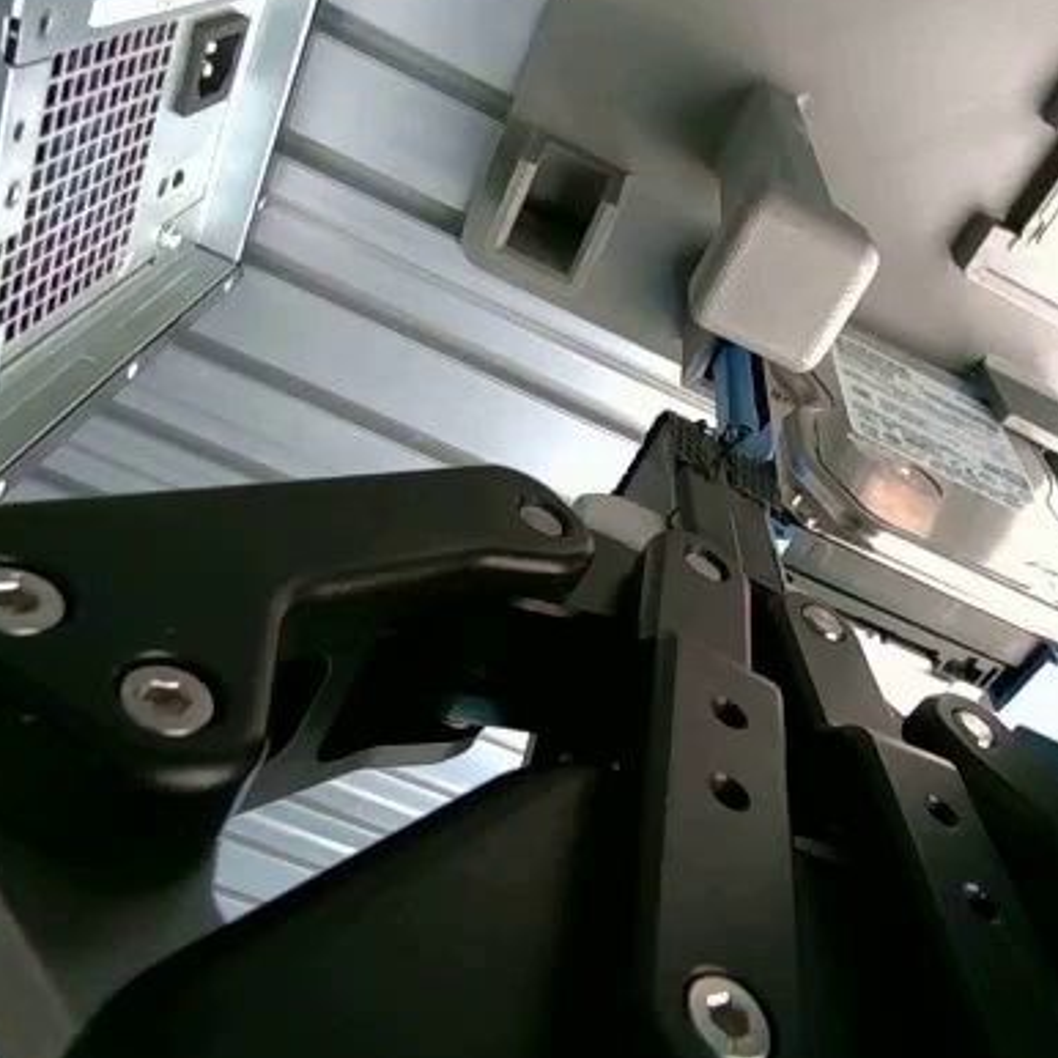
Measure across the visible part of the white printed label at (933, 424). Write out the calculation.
Real size: about 5.8 cm
Edges: (838, 377), (1020, 468)
Size in the image = sqrt((1020 - 838)^2 + (468 - 377)^2) = 203 px
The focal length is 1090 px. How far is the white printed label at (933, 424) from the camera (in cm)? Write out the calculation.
Distance = focal length * real size / size in the image = 1090 * 5.8 / 203 = 31.1 cm
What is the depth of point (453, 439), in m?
0.389
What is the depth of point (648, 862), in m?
0.075
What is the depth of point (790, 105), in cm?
30.1
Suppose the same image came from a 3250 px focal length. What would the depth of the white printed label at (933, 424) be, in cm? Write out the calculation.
Distance = focal length * real size / size in the image = 3250 * 5.8 / 203 = 92.9 cm
